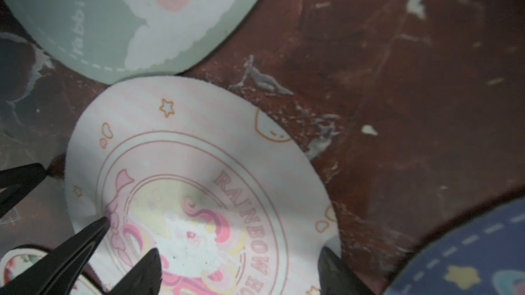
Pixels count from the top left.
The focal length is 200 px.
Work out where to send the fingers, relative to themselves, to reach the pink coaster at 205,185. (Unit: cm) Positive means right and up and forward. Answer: (-1.9, 2.2, 2.4)
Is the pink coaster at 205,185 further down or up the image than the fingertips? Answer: up
